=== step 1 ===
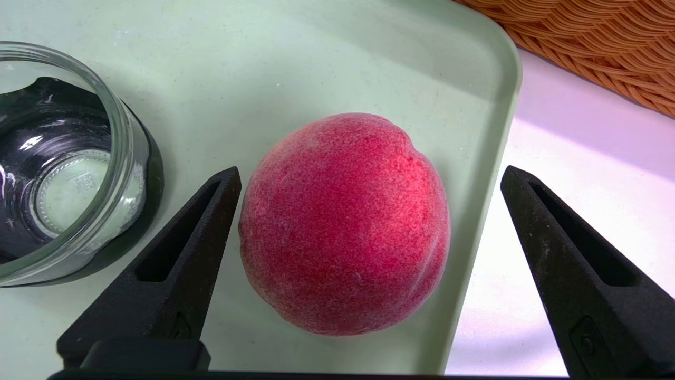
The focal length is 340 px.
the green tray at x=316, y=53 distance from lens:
7.1 inches
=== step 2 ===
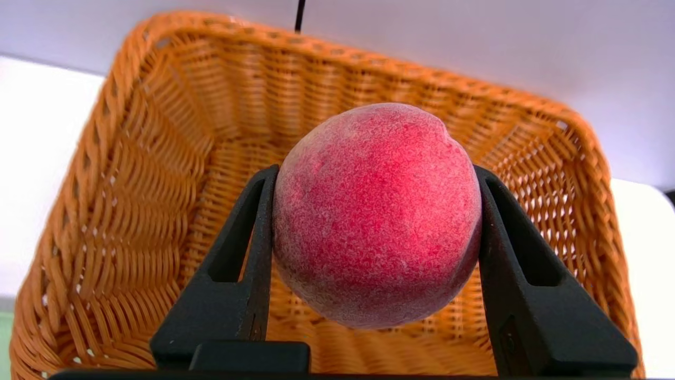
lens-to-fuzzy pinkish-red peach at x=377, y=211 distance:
3.5 inches
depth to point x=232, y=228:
3.8 inches
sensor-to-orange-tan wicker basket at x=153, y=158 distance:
7.6 inches
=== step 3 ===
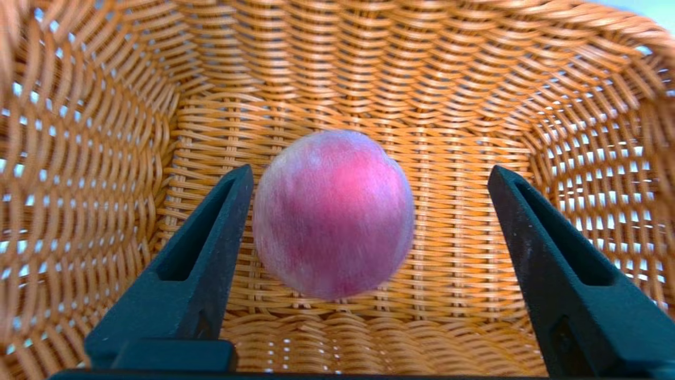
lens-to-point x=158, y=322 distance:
2.6 inches
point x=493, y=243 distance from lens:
8.4 inches
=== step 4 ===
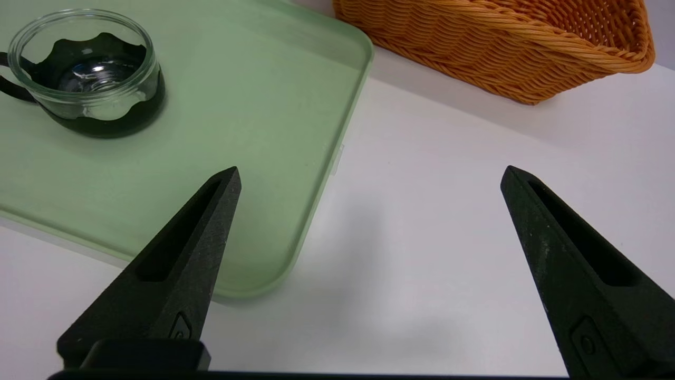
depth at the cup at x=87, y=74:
9.4 inches
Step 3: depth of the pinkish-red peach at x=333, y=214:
4.9 inches
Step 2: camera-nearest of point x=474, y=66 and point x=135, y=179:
Point x=135, y=179
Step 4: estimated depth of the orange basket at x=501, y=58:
11.6 inches
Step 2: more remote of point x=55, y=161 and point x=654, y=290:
Point x=654, y=290
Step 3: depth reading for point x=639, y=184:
6.7 inches
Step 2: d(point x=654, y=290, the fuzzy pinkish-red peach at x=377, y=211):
14.0 inches
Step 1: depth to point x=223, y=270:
5.7 inches
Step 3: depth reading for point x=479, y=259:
8.2 inches
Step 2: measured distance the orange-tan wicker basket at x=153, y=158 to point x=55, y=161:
3.7 inches
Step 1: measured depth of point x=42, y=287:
5.3 inches
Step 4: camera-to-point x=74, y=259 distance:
7.9 inches
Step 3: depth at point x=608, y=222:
7.2 inches
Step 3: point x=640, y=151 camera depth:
6.7 inches
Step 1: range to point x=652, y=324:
2.5 inches
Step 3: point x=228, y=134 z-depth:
7.6 inches
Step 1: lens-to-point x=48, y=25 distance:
6.6 inches
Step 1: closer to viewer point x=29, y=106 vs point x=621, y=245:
Point x=29, y=106
